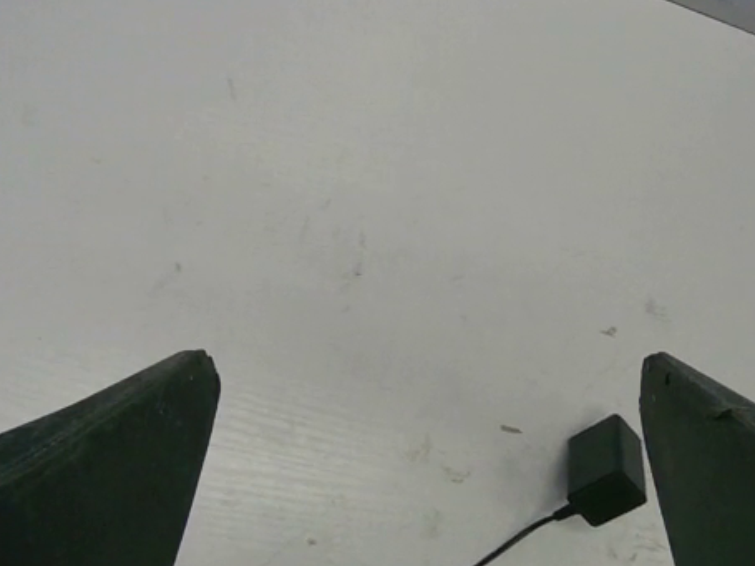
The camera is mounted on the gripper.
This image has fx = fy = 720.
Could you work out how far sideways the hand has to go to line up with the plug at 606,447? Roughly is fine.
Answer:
right 9 cm
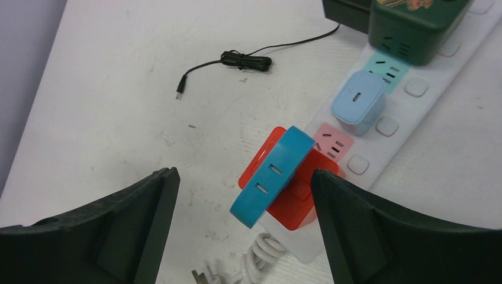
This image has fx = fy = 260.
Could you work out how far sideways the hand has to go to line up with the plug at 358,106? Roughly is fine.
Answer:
right 9 cm
